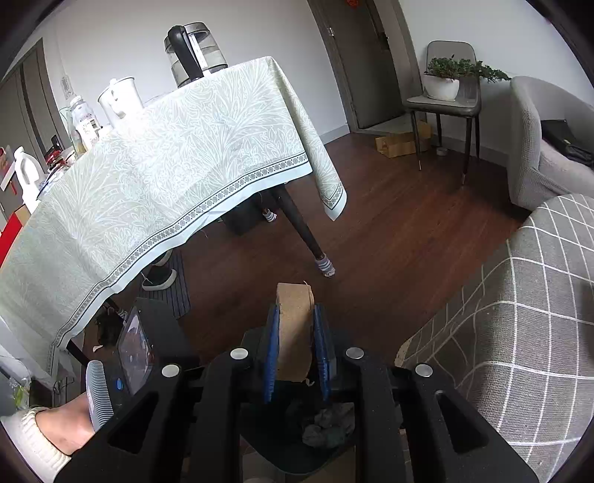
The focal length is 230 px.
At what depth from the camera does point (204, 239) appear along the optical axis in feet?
4.341

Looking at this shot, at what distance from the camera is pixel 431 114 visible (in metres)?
1.212

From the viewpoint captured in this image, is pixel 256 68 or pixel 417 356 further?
pixel 256 68

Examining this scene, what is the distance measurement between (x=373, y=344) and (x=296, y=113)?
2.053 ft

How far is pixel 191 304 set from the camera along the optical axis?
0.939 m

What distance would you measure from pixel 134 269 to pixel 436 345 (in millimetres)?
543

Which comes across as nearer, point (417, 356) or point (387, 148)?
point (417, 356)

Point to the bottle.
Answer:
[84, 123]

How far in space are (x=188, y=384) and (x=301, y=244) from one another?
3.107 ft

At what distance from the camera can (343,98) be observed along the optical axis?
1825 millimetres

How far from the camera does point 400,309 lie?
2.096 feet

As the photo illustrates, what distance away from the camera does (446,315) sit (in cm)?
18.6

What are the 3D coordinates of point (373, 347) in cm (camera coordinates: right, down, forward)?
(22.0, 27.8, 58.2)

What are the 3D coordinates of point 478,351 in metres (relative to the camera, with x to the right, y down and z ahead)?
(0.104, 0.058, 0.089)

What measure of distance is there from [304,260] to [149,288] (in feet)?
2.928

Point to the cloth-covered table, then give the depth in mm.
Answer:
(178, 156), 357 mm

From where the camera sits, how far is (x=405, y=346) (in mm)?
265

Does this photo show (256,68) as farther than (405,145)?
No

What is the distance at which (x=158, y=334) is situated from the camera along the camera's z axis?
0.118m

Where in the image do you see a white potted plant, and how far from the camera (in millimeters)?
(443, 87), 774 millimeters
